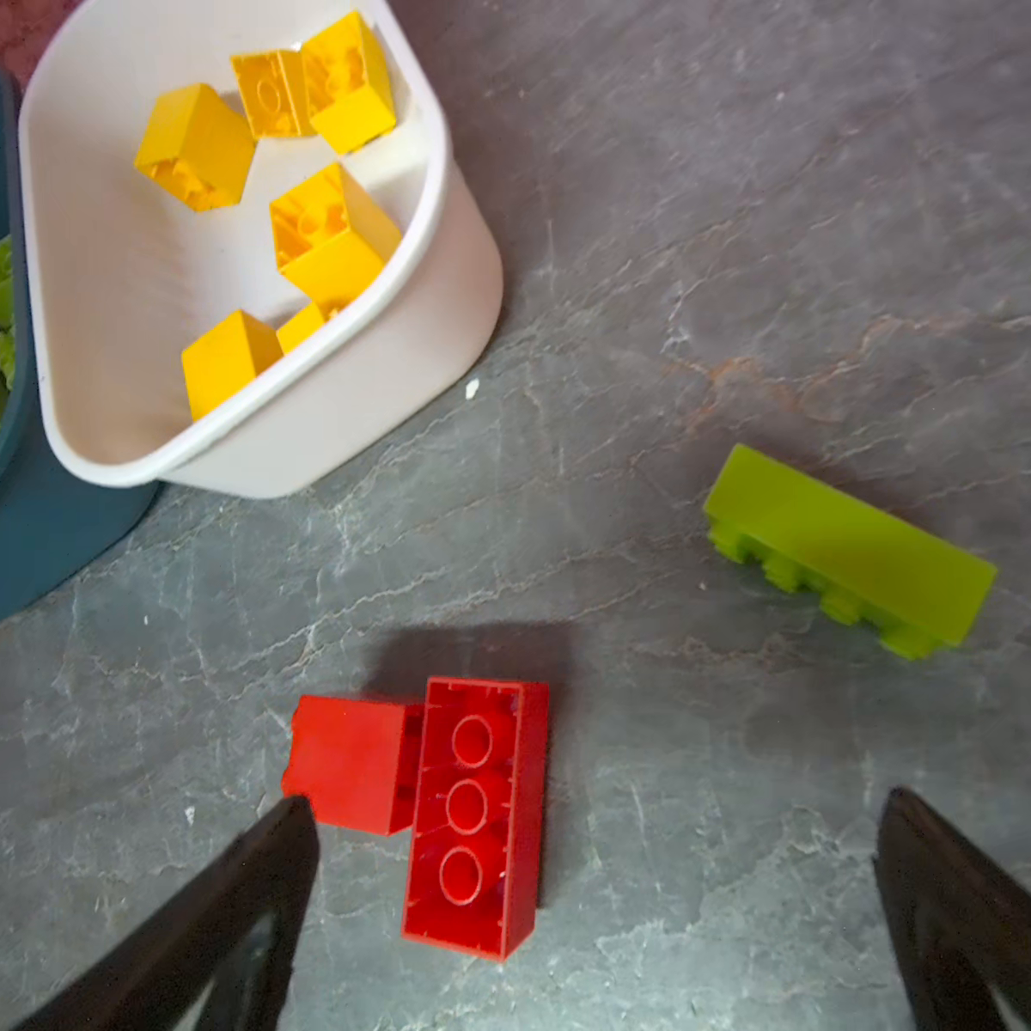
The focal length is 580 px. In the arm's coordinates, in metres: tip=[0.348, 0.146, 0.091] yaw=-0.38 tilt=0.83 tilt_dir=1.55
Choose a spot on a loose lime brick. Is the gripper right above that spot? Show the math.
Loose lime brick: pixel (844, 550)
Spot straight below the gripper: (683, 771)
Error right in the picture ≈ 0.048 m
Error up in the picture ≈ 0.050 m
Picture right, in the arm's axes = (cos(yaw), sin(yaw)) = (cos(-0.38), sin(-0.38)) = (0.929, -0.371)
Picture up, in the arm's axes = (-sin(yaw), cos(yaw)) = (0.371, 0.929)
Move = error right × picture right + error up × picture up = 0.048 × (0.929, -0.371) + 0.050 × (0.371, 0.929) = (0.063, 0.029) m
Goal = tip + move = (0.348, 0.146) + (0.063, 0.029) = (0.411, 0.175) m
Length of the move = √(0.063² + 0.029²) = 0.069 m
Lined up (within 0.02 m)? 0.069 ≥ 0.02, so no
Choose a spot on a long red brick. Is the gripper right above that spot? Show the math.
Long red brick: pixel (476, 814)
Spot straight below the gripper: (683, 771)
Error right in the picture ≈ -0.056 m
Error up in the picture ≈ -0.011 m
Picture right, in the arm's axes = (cos(yaw), sin(yaw)) = (cos(-0.38), sin(-0.38)) = (0.929, -0.371)
Picture up, in the arm's axes = (-sin(yaw), cos(yaw)) = (0.371, 0.929)
Move = error right × picture right + error up × picture up = -0.056 × (0.929, -0.371) + (-0.011) × (0.371, 0.929) = (-0.056, 0.011) m
Goal = tip + move = (0.348, 0.146) + (-0.056, 0.011) = (0.292, 0.157) m
Length of the move = √((-0.056)² + 0.011²) = 0.057 m
Lined up (within 0.02 m)? 0.057 ≥ 0.02, so no
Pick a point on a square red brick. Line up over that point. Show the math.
Square red brick: pixel (350, 763)
Spot straight below the gripper: (683, 771)
Error right in the picture ≈ -0.091 m
Error up in the picture ≈ 0.002 m
Picture right, in the arm's axes = (cos(yaw), sin(yaw)) = (cos(-0.38), sin(-0.38)) = (0.929, -0.371)
Picture up, in the arm's axes = (-sin(yaw), cos(yaw)) = (0.371, 0.929)
Move = error right × picture right + error up × picture up = -0.091 × (0.929, -0.371) + 0.002 × (0.371, 0.929) = (-0.084, 0.036) m
Goal = tip + move = (0.348, 0.146) + (-0.084, 0.036) = (0.264, 0.182) m
Length of the move = √((-0.084)² + 0.036²) = 0.091 m
Already lined up (within 0.02 m)? 0.091 ≥ 0.02, so no
